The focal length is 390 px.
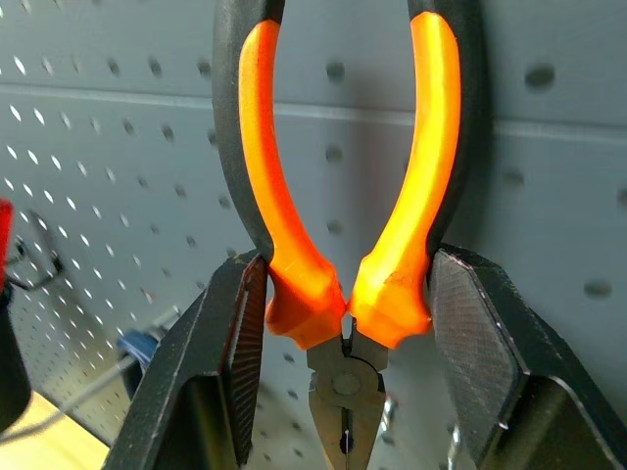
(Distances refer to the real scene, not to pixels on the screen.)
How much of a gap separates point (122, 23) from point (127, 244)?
0.107 metres

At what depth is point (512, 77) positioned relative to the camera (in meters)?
0.084

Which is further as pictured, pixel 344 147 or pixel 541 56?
pixel 344 147

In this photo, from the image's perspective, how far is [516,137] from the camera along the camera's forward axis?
90mm

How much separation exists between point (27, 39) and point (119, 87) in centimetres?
5.5

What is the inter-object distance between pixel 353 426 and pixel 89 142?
164 mm

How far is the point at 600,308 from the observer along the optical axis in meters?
0.104

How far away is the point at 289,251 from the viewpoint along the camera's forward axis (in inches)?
3.37

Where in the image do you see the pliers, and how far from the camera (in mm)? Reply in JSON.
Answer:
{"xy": [292, 252], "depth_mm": 86}

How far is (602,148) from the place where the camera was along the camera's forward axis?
8.7 centimetres

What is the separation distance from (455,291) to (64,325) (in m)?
0.313

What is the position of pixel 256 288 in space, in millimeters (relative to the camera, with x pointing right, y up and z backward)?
(-11, -11, -82)

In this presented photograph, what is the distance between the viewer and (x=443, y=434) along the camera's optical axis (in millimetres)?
153

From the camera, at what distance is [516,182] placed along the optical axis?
0.095 m

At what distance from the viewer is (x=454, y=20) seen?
7.4 cm

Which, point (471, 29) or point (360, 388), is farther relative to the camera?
point (360, 388)

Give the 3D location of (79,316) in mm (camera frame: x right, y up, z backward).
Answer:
(-163, -59, -272)

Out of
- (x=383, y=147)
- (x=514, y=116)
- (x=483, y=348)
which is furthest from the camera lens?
(x=383, y=147)
